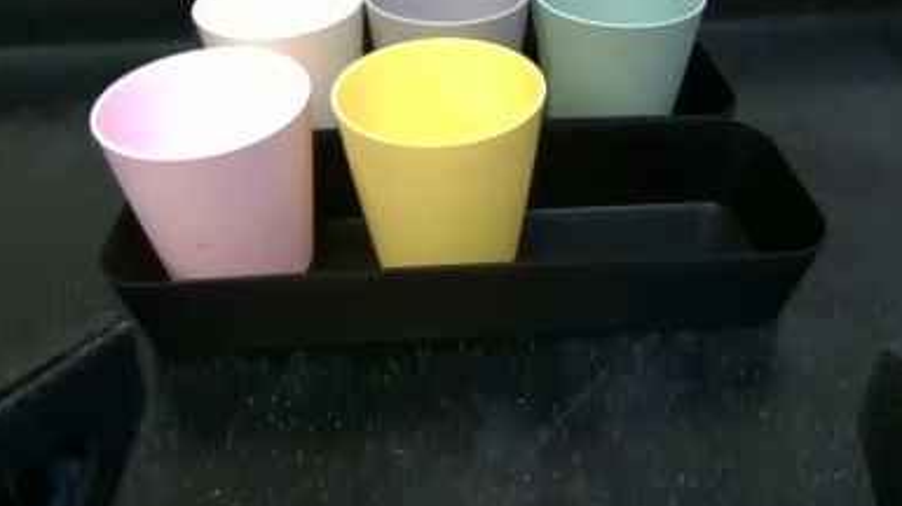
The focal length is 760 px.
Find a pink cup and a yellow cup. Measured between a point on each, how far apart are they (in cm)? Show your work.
Pink cup: pixel (205, 115), depth ~ 29.0 cm
Yellow cup: pixel (439, 97), depth ~ 30.0 cm
Difference across the image ~ 8.9 cm
Depth difference = 30.0 - 29.0 = 1.0 cm
Distance = sqrt(difference across the image**2 + depth difference**2) = sqrt(8.9**2 + 1.0**2) = 9.0 cm
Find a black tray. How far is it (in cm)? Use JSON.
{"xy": [673, 221], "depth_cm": 34.5}
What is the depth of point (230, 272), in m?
0.271
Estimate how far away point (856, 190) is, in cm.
36.5
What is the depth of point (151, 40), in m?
0.501
